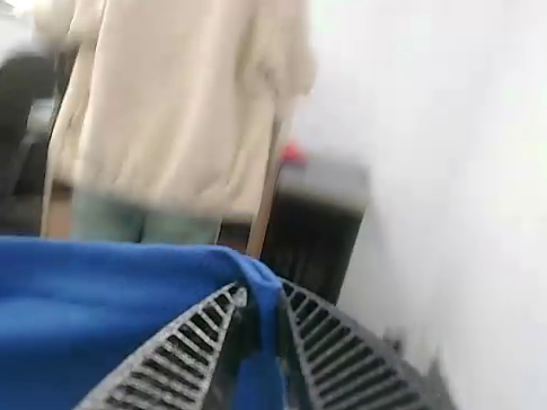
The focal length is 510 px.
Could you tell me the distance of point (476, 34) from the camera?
1.546 m

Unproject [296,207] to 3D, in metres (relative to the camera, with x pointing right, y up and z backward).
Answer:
(0.071, -0.009, -1.602)

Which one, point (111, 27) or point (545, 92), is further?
point (545, 92)

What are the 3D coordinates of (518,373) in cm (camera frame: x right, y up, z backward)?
(49.9, -34.4, -102.5)

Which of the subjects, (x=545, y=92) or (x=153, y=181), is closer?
(x=153, y=181)

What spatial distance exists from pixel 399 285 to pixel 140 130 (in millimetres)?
1117

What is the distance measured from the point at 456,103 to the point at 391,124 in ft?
0.717

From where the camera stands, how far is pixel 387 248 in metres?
1.770

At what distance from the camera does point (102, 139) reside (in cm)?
98.7

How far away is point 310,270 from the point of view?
1.714 metres

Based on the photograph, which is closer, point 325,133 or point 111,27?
point 111,27

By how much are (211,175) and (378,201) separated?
0.891 meters

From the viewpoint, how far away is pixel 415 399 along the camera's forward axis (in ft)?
0.285

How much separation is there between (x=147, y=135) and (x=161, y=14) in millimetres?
222

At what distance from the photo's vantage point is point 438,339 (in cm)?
143.3

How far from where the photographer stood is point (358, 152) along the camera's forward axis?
178.8 cm

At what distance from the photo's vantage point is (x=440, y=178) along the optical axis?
165.1 cm

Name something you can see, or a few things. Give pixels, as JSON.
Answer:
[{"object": "blue shirt", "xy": [58, 328]}]
